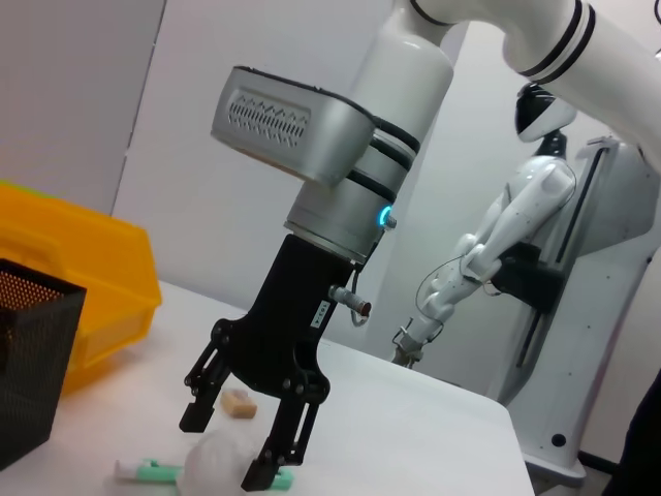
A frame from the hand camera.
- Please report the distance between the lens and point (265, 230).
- around 89.4 centimeters
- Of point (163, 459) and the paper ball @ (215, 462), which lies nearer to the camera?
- the paper ball @ (215, 462)
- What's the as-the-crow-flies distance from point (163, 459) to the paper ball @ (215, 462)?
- around 7.9 centimeters
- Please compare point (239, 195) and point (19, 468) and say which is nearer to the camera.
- point (19, 468)
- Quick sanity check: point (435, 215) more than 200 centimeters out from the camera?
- yes
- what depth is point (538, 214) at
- around 191.3 centimeters
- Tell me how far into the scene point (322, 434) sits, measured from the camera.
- around 56.4 centimeters
